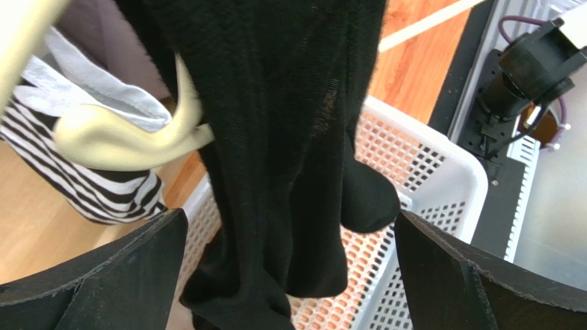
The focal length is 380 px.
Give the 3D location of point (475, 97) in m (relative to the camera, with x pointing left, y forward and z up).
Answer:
(-0.277, 0.578, 0.103)

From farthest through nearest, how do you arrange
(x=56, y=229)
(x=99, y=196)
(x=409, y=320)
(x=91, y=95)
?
(x=56, y=229)
(x=409, y=320)
(x=99, y=196)
(x=91, y=95)

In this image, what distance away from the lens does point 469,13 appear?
659 mm

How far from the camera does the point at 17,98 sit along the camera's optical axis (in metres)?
0.196

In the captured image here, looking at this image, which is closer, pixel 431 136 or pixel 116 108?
pixel 116 108

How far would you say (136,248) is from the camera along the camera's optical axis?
101mm

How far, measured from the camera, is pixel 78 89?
174 millimetres

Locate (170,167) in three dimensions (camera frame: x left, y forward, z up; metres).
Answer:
(0.150, 0.464, -0.004)

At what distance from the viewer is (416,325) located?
0.123m

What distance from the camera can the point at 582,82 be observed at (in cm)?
62.7

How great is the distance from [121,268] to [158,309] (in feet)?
0.104

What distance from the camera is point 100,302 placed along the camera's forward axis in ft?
0.269

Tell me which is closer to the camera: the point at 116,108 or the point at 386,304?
the point at 116,108

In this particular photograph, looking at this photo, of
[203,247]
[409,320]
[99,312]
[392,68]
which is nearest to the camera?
[99,312]

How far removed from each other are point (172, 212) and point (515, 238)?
0.512m

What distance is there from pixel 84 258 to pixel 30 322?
0.036 metres

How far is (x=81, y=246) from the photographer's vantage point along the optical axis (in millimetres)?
440

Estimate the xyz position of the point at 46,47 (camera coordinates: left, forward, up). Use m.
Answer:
(0.110, 0.168, 0.052)

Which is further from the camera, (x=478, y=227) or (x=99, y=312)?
(x=478, y=227)

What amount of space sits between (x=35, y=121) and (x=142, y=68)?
15.2cm

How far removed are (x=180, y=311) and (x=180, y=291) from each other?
0.027m

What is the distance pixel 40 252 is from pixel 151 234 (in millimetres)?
414

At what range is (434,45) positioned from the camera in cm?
62.3
